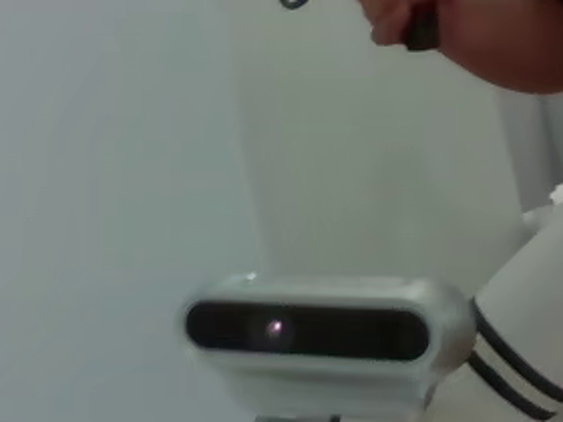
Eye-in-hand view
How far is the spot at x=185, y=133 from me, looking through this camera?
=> From the lens, the spot at x=185, y=133 is about 780 millimeters away.
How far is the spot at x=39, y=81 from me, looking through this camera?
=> From the lens, the spot at x=39, y=81 is about 789 millimeters away.
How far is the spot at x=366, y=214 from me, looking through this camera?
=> From the lens, the spot at x=366, y=214 is about 1730 millimeters away.
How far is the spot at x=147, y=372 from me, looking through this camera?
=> From the lens, the spot at x=147, y=372 is about 777 millimeters away.
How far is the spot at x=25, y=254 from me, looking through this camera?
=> From the lens, the spot at x=25, y=254 is about 786 millimeters away.
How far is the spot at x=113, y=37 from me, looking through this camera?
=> From the lens, the spot at x=113, y=37 is about 786 millimeters away.
